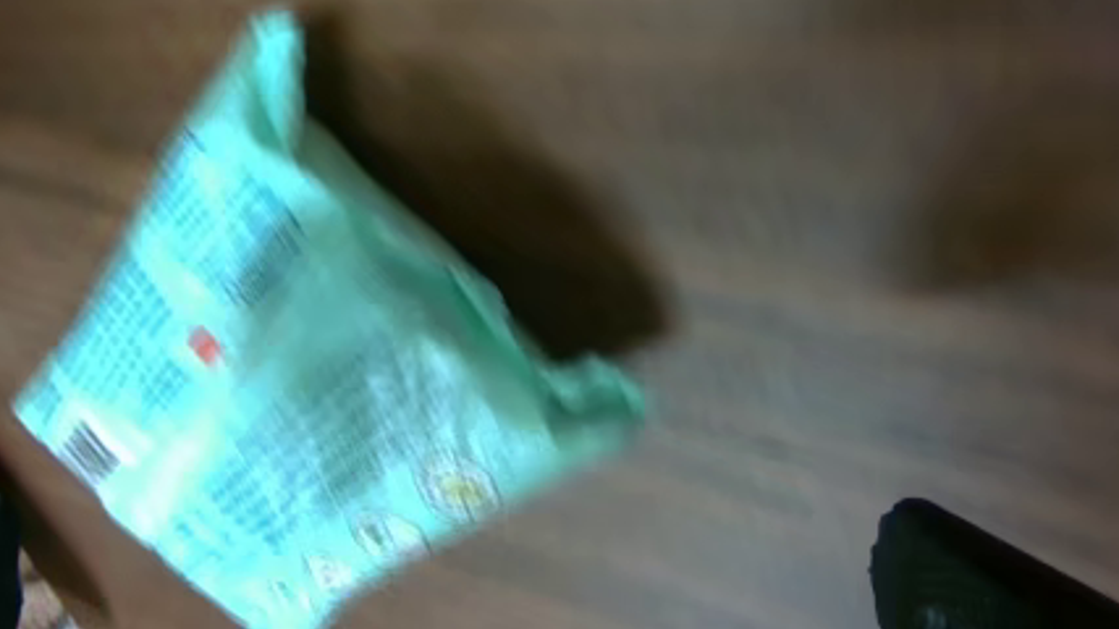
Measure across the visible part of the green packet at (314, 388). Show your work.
Actual size: about 7.2 cm
Edge pixels: (144, 204), (452, 537)
Size in pixels = sqrt((452 - 144)^2 + (537 - 204)^2) = 454 px
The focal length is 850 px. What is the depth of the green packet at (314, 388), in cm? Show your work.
Distance from the camera = focal length * actual size / size in pixels = 850 * 7.2 / 454 = 13.5 cm
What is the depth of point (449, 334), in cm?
11.9
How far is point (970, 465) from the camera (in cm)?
12.0
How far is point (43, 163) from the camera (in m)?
0.171
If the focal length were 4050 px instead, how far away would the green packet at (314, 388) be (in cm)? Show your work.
Distance from the camera = focal length * actual size / size in pixels = 4050 * 7.2 / 454 = 64.2 cm
